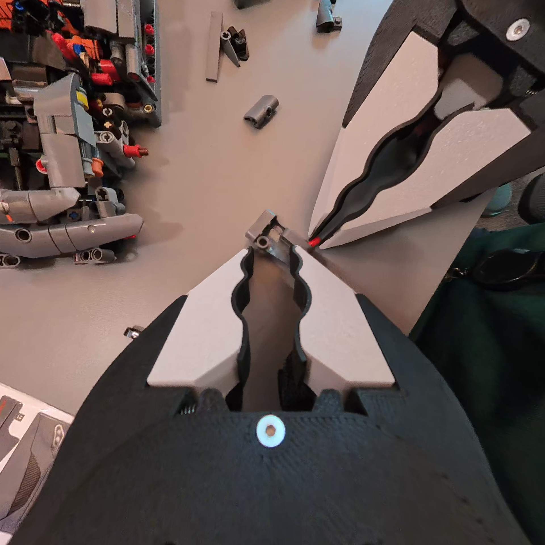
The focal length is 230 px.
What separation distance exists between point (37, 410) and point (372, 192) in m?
0.253

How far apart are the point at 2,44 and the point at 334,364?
0.211 m

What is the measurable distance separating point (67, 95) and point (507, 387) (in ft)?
0.874

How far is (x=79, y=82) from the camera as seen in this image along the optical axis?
0.379 ft

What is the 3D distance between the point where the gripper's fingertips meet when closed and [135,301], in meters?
0.093

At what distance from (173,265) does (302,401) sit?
120 mm

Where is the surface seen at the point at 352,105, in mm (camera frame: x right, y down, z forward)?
(39, -82, 112)

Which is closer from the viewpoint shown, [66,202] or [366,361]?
[366,361]

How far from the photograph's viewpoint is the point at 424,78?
0.098 meters

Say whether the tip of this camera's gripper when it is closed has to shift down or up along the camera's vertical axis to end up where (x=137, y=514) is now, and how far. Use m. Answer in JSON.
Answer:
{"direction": "down", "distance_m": 0.057}

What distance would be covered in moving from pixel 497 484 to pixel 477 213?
17.0 centimetres

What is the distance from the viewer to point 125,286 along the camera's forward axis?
14.5cm

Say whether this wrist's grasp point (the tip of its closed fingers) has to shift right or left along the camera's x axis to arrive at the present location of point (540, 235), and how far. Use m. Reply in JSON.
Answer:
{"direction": "right", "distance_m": 0.192}

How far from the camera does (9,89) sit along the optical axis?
117 mm

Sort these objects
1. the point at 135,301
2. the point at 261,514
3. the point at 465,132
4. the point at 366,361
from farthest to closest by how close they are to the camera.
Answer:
the point at 135,301, the point at 465,132, the point at 366,361, the point at 261,514

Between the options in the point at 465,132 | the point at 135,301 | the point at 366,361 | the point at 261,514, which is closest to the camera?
the point at 261,514

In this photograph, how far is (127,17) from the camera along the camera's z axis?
0.125 meters

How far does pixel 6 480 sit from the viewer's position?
12.4cm

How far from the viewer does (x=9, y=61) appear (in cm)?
11.2

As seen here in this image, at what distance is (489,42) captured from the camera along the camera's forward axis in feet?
0.288

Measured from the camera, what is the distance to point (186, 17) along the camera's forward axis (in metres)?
0.174

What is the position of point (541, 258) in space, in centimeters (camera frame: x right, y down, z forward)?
(16.0, -0.9, 13.6)

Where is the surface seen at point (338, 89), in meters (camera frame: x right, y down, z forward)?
(0.052, -0.144, 0.179)

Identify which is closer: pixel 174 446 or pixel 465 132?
pixel 174 446

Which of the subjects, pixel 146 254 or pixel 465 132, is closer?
pixel 465 132

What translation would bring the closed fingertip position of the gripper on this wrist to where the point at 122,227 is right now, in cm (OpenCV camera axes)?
(-8.1, -0.9, -2.8)

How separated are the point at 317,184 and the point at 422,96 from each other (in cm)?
7.6
